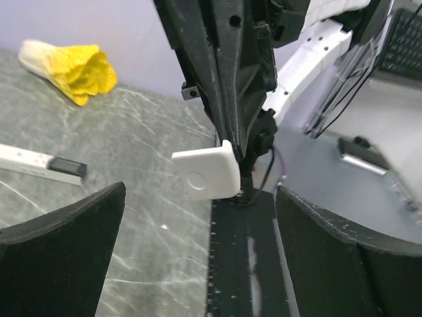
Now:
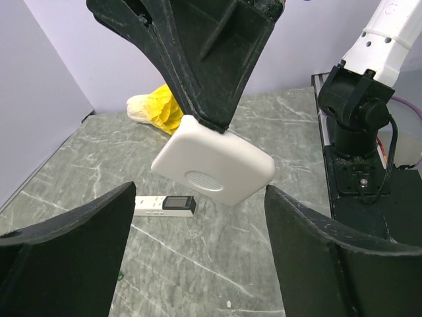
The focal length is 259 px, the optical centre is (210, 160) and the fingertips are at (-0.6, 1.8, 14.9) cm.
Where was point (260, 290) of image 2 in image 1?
[138, 264]
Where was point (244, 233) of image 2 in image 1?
[133, 212]
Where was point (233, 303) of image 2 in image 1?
[109, 273]
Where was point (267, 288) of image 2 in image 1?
[145, 262]
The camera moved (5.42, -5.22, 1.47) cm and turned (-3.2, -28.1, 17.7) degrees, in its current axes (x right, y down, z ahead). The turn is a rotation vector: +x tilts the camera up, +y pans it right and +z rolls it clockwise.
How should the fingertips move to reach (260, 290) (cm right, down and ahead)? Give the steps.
In image 1: (138, 264)
Lens distortion: small
Corrected for the turn = (138, 264) rotated by (3.2, 28.1, -17.7) degrees = (299, 246)
Shift in y = 246 - 290 = -44 px
Pixels from centre = 246 - 160 = 86 px
Depth = (focal length · move down - pixels from centre · move ahead) / shift = (259 · (-5.22) - 86 · 1.47) / (-44) = (-1351.98 - 126.42) / (-44) = -1478.4 / (-44) = 33.6 cm
Right of the camera ≈ 6.5 cm
Down from the camera ≈ 17.1 cm
From the fingertips = (right, down, depth) - fingertips = (6.5, 17.1, 33.6) - (-0.6, 1.8, 14.9) = (7.1, 15.3, 18.7) cm
Between the fingers? no
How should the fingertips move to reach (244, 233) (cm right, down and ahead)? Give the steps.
In image 1: (133, 212)
Lens distortion: small
Corrected for the turn = (133, 212) rotated by (3.2, 28.1, -17.7) degrees = (278, 198)
Shift in y = 198 - 233 = -35 px
Pixels from centre = 198 - 160 = 38 px
Depth = (focal length · move down - pixels from centre · move ahead) / shift = (259 · (-5.22) - 38 · 1.47) / (-35) = (-1351.98 - 55.86) / (-35) = -1407.84 / (-35) = 40.2 cm
Right of the camera = (x - centre x) · depth / focal length = (244 - 210) · 40.2 / 259 = 5.3 cm
Down from the camera = (y - centre y) · depth / focal length = (233 - 160) · 40.2 / 259 = 11.3 cm
From the fingertips = (right, down, depth) - fingertips = (5.3, 11.3, 40.2) - (-0.6, 1.8, 14.9) = (5.9, 9.5, 25.3) cm
Between the fingers? no
